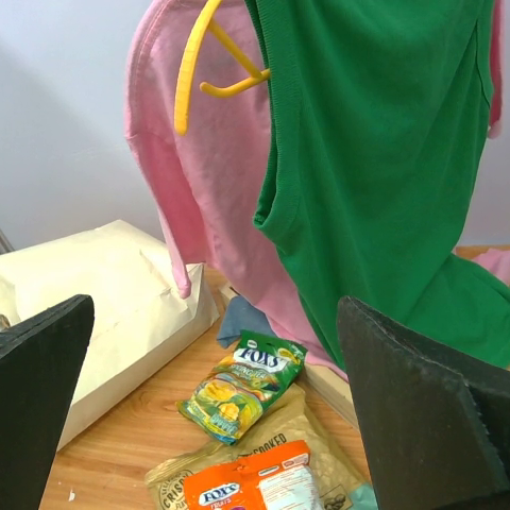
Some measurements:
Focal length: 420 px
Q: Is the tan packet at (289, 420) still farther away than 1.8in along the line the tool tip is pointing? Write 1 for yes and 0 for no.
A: 1
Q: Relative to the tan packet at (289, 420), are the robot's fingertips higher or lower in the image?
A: higher
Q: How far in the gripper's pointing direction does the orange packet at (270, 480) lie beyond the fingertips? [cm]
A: 1.0cm
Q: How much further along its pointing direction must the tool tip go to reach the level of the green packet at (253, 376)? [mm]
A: 138mm
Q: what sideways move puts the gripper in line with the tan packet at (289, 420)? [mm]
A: 74mm right
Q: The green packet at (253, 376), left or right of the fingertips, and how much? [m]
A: 0.035m right
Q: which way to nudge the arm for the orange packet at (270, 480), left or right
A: right
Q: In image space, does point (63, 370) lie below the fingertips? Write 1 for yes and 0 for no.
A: 1
